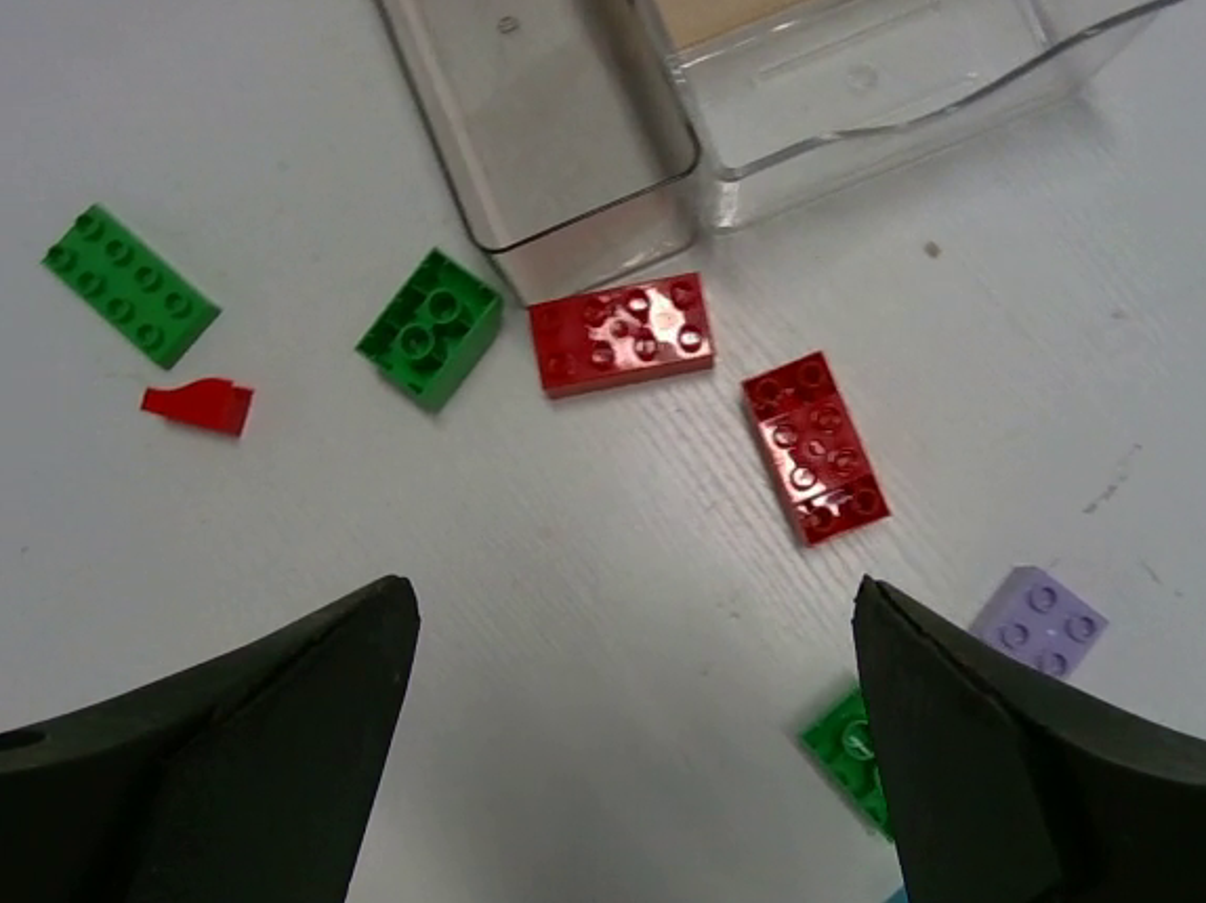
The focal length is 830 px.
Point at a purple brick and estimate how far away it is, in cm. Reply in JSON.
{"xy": [1034, 620], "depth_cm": 27.9}
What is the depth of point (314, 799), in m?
0.109
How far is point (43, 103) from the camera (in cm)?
33.1
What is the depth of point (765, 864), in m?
0.295
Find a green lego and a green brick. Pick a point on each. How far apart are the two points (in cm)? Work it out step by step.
Green lego: at (442, 322), depth ≈ 29.6 cm
Green brick: at (101, 259), depth ≈ 31.7 cm
Gap in the image plane ≈ 14.3 cm
Depth gap = 31.7 - 29.6 = 2.1 cm
Total distance = sqrt(gap in the image plane^2 + depth gap^2) = sqrt(14.3^2 + 2.1^2) = 14.5 cm
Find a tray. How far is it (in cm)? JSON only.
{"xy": [568, 148], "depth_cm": 32.1}
